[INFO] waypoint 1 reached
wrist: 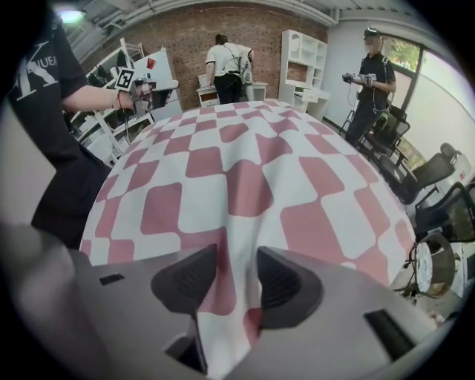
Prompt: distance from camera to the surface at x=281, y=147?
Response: Approximately 200 millimetres

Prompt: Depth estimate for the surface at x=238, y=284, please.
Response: Approximately 93 millimetres

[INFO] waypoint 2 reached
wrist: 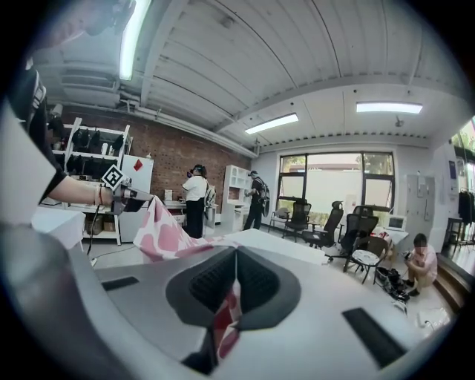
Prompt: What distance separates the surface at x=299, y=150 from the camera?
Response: Approximately 3269 millimetres

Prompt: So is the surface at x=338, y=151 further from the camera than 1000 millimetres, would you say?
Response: Yes

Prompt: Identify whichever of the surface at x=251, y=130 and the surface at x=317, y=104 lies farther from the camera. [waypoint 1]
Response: The surface at x=317, y=104

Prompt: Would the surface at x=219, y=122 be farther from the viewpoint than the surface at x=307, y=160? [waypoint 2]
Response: No

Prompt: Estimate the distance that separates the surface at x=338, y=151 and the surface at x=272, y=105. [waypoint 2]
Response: Approximately 2539 millimetres

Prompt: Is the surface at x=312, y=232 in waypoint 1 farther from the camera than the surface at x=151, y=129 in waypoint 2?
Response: No

